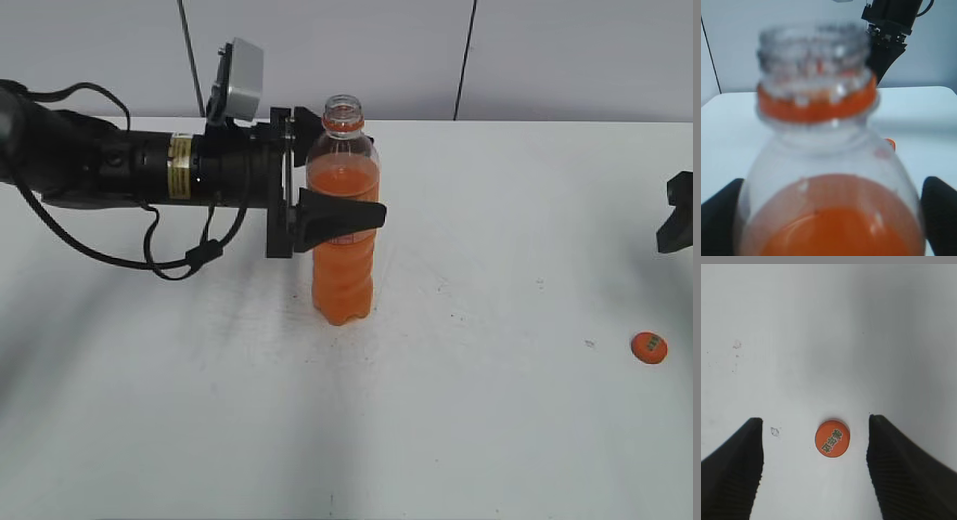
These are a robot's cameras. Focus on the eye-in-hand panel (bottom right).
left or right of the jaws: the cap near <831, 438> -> The answer is right.
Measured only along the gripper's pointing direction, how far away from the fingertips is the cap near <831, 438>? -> 7.7 cm along the approach axis.
